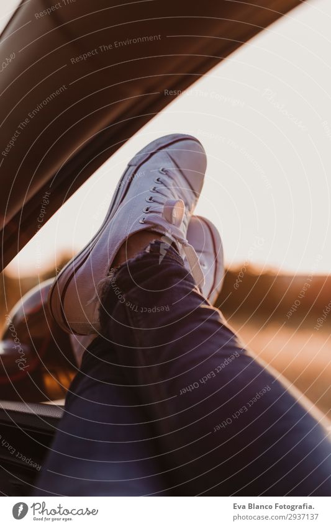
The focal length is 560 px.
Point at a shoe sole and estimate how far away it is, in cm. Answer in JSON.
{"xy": [113, 208], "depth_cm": 62.2}
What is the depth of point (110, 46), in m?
0.562
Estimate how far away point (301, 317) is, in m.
0.717
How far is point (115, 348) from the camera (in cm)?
48.8
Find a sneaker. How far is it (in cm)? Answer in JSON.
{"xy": [128, 214], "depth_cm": 59.3}
